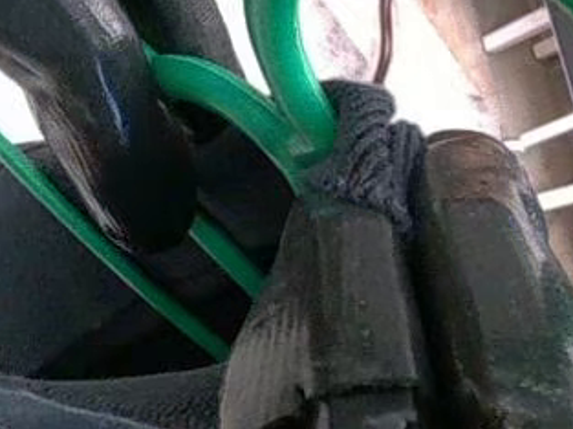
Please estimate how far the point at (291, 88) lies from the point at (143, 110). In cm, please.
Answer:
Roughly 2.2 cm.
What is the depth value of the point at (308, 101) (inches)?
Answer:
The camera is 3.2 in from the point at (308, 101).
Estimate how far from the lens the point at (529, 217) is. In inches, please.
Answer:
Around 2.8 in.
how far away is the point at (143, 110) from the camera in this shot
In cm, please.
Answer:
It's about 9.2 cm away.
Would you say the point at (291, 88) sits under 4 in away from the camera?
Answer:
Yep
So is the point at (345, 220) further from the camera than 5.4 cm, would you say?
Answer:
Yep
